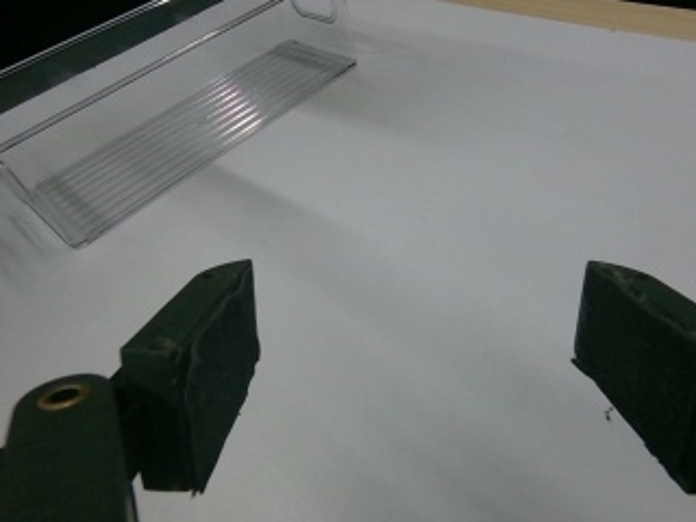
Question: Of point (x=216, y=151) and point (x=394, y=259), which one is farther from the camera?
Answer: point (x=216, y=151)

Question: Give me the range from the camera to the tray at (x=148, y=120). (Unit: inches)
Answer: 14.9

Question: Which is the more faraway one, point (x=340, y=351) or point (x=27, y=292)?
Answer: point (x=27, y=292)

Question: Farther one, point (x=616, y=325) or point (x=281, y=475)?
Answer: point (x=281, y=475)

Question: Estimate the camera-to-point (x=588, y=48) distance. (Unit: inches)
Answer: 13.0

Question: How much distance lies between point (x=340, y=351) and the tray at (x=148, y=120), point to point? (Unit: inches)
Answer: 10.7

